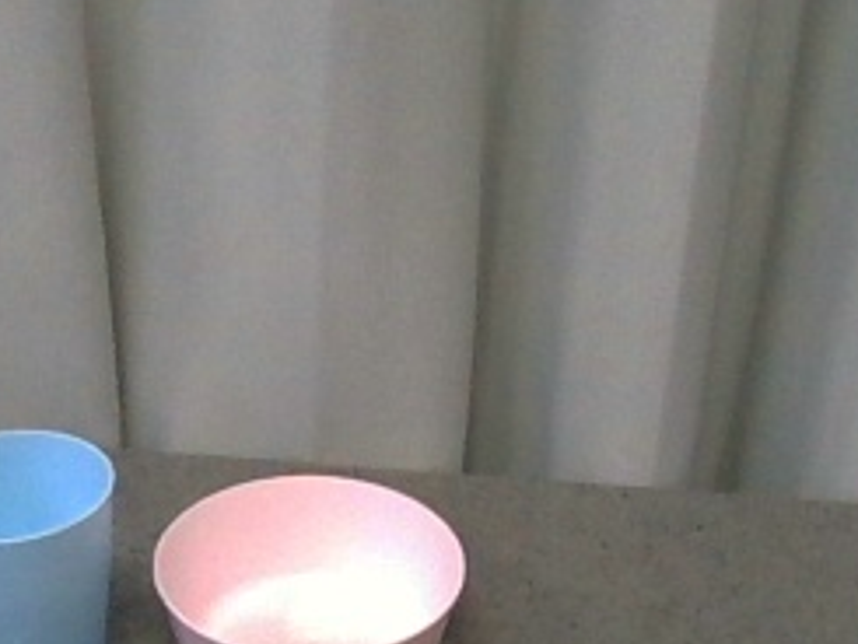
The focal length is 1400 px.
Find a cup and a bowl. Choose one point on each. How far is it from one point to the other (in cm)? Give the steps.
Cup: at (8, 509), depth ≈ 55.1 cm
Bowl: at (306, 589), depth ≈ 58.7 cm
Gap across the image ≈ 12.3 cm
Depth gap = 58.7 - 55.1 = 3.6 cm
Straight-line distance = √(gap across the image² + depth gap²) = √(12.3² + 3.6²) = 12.8 cm
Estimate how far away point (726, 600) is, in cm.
59.3
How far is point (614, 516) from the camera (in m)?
0.65
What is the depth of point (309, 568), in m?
0.59
